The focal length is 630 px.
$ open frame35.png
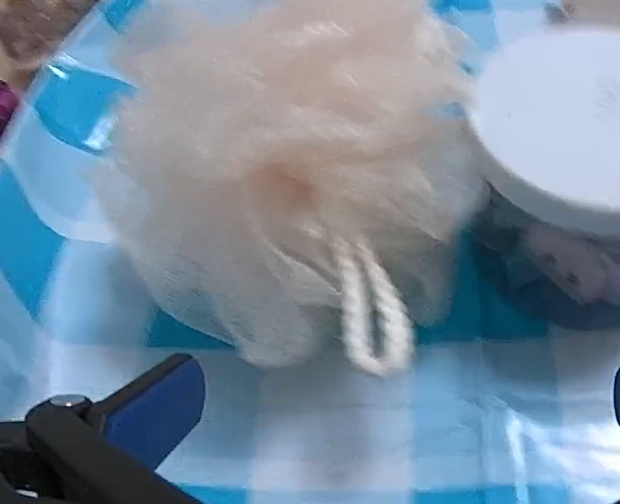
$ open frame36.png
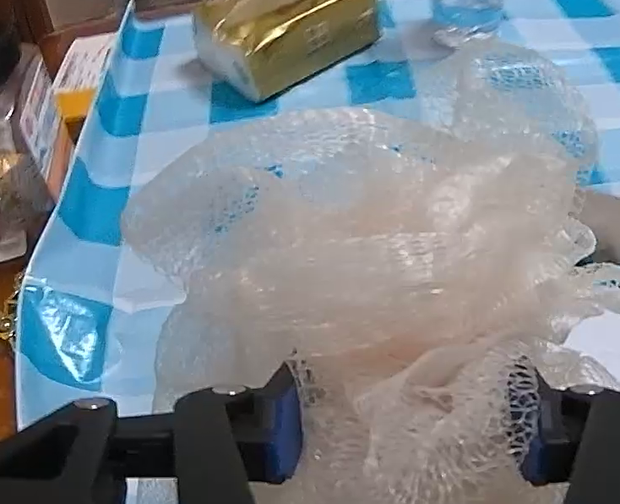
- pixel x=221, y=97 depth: 487 millimetres
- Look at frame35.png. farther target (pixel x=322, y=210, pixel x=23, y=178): pixel x=23, y=178
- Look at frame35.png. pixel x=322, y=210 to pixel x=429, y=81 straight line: 56 millimetres
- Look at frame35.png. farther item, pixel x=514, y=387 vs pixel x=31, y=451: pixel x=514, y=387
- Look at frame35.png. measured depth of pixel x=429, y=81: 197 millimetres
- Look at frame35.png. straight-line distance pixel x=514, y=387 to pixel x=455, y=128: 92 millimetres
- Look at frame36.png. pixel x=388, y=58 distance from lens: 499 millimetres
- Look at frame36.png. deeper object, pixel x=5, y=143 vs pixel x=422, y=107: pixel x=422, y=107
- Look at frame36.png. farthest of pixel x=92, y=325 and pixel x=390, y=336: pixel x=92, y=325
